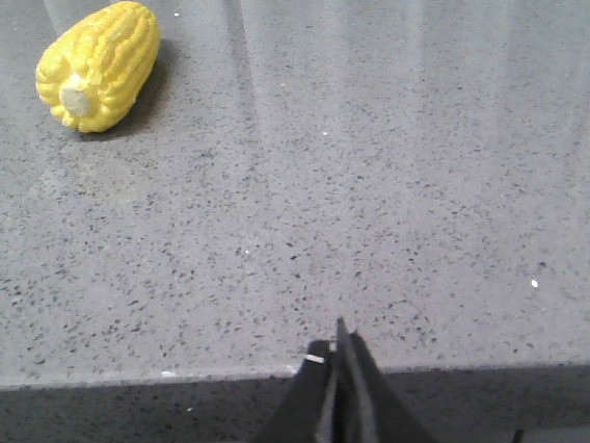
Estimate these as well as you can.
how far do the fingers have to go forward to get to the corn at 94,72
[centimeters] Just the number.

19.2

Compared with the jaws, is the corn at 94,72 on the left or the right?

left

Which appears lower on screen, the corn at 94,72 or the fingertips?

the fingertips

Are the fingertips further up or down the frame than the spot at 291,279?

down

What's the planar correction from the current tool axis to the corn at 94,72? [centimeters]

left by 13.1, up by 5.7

